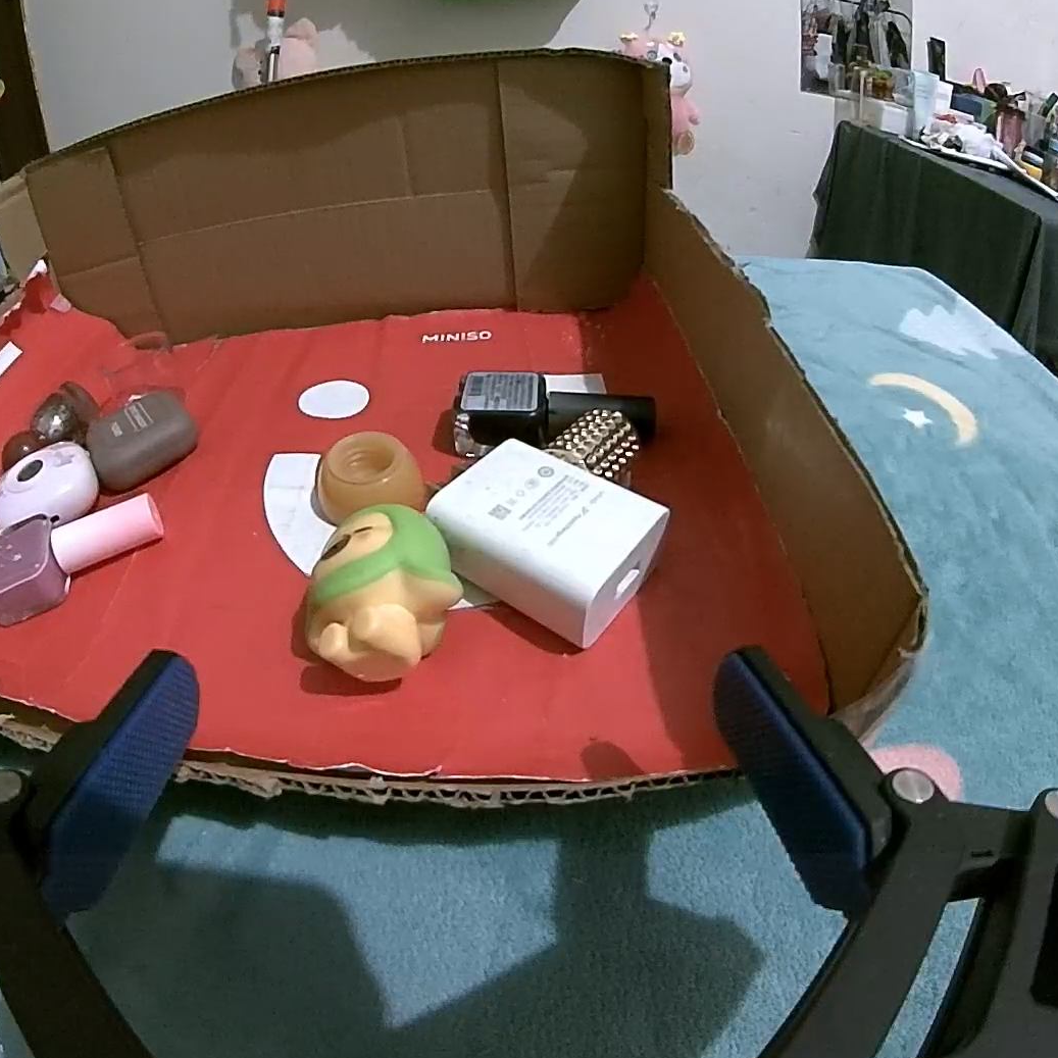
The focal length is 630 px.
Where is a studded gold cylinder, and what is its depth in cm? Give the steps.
Position in the image: (601, 442)
Endpoints: (569, 425), (634, 457)
Size in pixels = sqrt((634 - 569)^2 + (457 - 425)^2) = 72 px
Real size: about 2.5 cm
Distance from the camera = focal length * real size / size in pixels = 630 * 2.5 / 72 = 21.9 cm
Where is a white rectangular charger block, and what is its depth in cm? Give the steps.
Position in the image: (544, 534)
Endpoints: (454, 479), (639, 586)
Size in pixels = sqrt((639 - 454)^2 + (586 - 479)^2) = 214 px
Real size: about 6.2 cm
Distance from the camera = focal length * real size / size in pixels = 630 * 6.2 / 214 = 18.3 cm
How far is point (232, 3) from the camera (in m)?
0.973
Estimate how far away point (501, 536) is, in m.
0.168
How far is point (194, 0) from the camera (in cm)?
96.2
